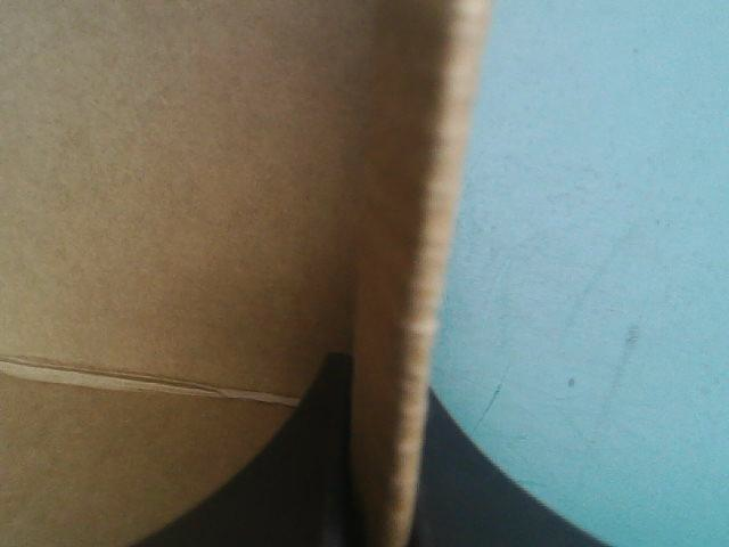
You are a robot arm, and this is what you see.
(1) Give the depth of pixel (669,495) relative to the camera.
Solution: ~11 in.
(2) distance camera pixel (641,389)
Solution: ~11 in.
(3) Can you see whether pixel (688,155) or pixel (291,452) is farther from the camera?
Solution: Pixel (688,155).
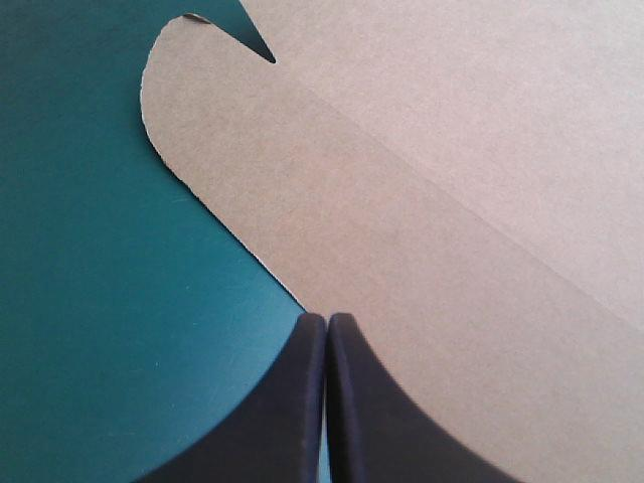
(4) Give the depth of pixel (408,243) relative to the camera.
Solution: ~11 in.
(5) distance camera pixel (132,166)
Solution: ~13 in.
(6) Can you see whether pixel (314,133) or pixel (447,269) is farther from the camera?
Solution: Pixel (314,133).
